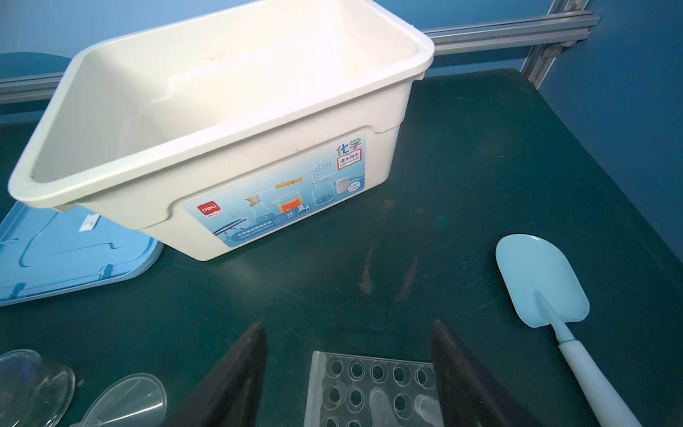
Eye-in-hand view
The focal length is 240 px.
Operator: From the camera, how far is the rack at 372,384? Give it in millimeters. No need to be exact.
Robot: 217
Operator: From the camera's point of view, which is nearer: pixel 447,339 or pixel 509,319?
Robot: pixel 447,339
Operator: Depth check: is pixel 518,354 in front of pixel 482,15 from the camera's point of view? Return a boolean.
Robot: True
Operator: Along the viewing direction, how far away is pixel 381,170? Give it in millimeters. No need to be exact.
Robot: 306
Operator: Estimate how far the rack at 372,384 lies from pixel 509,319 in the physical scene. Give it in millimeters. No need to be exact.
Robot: 149
